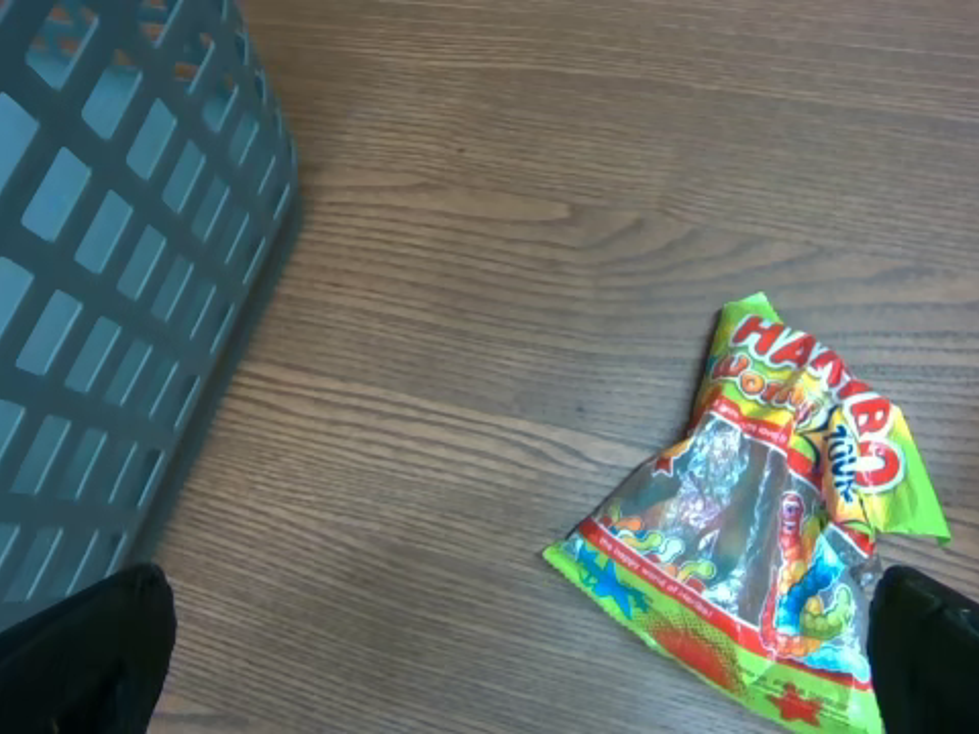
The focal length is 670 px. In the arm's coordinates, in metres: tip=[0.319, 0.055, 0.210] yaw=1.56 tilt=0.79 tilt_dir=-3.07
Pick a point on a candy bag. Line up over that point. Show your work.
Candy bag: at (720, 557)
Going straight down, the gripper lands at: (548, 601)
Error right in the image: about 0.071 m
Error up in the image: about 0.017 m
Image right, in the arm's axes = (cos(yaw), sin(yaw)) = (cos(1.56), sin(1.56)) = (0.011, 1.000)
Image up, in the arm's axes = (-sin(yaw), cos(yaw)) = (-1.000, 0.011)
Move = error right * image right + error up * image up = 0.071 * (0.011, 1.000) + 0.017 * (-1.000, 0.011) = (-0.016, 0.071) m
Target = tip + move = (0.319, 0.055) + (-0.016, 0.071) = (0.303, 0.126) m
Length of the move = sqrt((-0.016)^2 + 0.071^2) = 0.073 m
Lined up already (within 0.02 m)? 0.073 >= 0.02, so no
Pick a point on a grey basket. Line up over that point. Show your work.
Grey basket: at (76, 164)
Going straight down, the gripper lands at: (548, 601)
Error right in the image: about -0.135 m
Error up in the image: about 0.123 m
Image right, in the arm's axes = (cos(yaw), sin(yaw)) = (cos(1.56), sin(1.56)) = (0.011, 1.000)
Image up, in the arm's axes = (-sin(yaw), cos(yaw)) = (-1.000, 0.011)
Move = error right * image right + error up * image up = -0.135 * (0.011, 1.000) + 0.123 * (-1.000, 0.011) = (-0.124, -0.134) m
Target = tip + move = (0.319, 0.055) + (-0.124, -0.134) = (0.195, -0.079) m
Length of the move = sqrt((-0.124)^2 + (-0.134)^2) = 0.183 m
Lined up already (within 0.02 m)? 0.183 >= 0.02, so no
